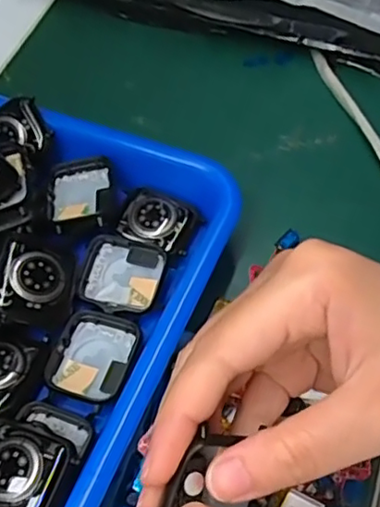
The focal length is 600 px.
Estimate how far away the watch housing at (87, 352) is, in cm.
28.2
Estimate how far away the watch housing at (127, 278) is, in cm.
30.1
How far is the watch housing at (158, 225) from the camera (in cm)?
31.7
